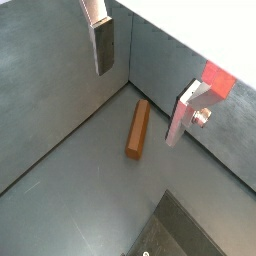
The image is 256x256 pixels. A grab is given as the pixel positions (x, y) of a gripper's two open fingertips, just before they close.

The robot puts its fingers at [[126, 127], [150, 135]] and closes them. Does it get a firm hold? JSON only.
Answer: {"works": true}

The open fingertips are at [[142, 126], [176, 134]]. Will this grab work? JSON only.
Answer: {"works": false, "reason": "finger_hits_object"}

